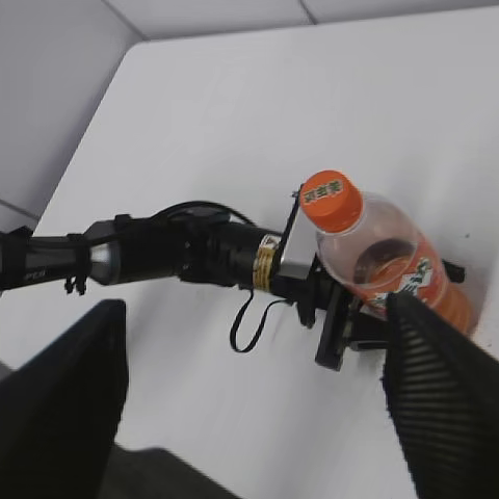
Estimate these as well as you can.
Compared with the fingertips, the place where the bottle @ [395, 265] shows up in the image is higher.
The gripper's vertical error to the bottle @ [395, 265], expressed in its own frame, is 6.6 cm down.
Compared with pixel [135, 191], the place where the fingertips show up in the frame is lower.
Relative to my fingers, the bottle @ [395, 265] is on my right.
